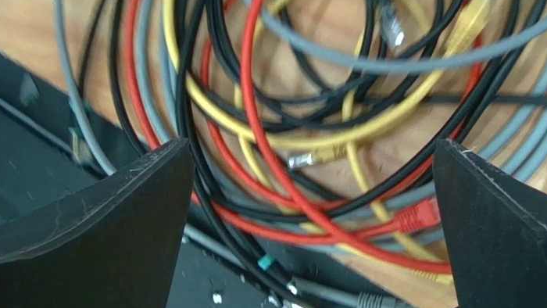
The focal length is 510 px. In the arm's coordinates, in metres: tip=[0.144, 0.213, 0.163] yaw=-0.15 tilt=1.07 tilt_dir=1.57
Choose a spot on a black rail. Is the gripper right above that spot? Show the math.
Black rail: pixel (7, 105)
Spot straight below the gripper: (384, 168)
Offset right in the image ≈ -0.302 m
Offset up in the image ≈ 0.053 m
Image right, in the arm's axes = (cos(yaw), sin(yaw)) = (cos(-0.15), sin(-0.15)) = (0.989, -0.149)
Image up, in the arm's axes = (-sin(yaw), cos(yaw)) = (0.149, 0.989)
Move = offset right × image right + offset up × image up = -0.302 × (0.989, -0.149) + 0.053 × (0.149, 0.989) = (-0.291, 0.097) m
Goal = tip + move = (0.144, 0.213) + (-0.291, 0.097) = (-0.147, 0.310) m
Length of the move = √((-0.291)² + 0.097²) = 0.307 m
Lined up (within 0.02 m)? 0.307 ≥ 0.02, so no
